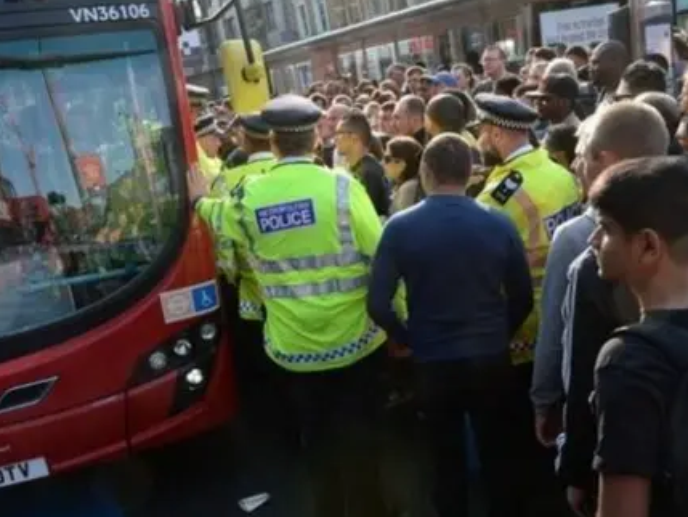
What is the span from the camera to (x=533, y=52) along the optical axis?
914cm

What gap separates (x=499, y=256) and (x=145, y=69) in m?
1.94

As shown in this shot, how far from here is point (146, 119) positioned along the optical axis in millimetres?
3829

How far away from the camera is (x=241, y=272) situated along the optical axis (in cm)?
388

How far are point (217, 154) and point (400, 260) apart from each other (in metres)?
4.66

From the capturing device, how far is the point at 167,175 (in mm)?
3918

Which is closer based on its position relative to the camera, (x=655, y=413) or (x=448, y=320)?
(x=655, y=413)

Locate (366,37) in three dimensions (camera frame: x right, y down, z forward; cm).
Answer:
(68, -671, 2391)

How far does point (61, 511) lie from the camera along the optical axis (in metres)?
4.31

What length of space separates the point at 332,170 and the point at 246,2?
169 ft

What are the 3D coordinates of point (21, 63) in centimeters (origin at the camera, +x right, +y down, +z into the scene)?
(-145, -88, 355)

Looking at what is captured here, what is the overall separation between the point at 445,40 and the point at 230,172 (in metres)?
16.6

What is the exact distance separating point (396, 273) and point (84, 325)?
161 cm

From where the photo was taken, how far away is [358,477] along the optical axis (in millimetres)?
3595

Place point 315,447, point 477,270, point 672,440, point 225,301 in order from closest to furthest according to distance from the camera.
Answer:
point 672,440
point 477,270
point 315,447
point 225,301

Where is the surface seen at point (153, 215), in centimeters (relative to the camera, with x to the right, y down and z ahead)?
(-94, -21, 391)

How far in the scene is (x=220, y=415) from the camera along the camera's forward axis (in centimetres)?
417

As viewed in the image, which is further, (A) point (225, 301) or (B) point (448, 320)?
(A) point (225, 301)

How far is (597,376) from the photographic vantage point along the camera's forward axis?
1.59 m

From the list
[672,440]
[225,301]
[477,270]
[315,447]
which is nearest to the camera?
[672,440]

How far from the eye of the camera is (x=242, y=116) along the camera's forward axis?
13.7 feet

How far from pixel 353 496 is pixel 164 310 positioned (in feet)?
4.18
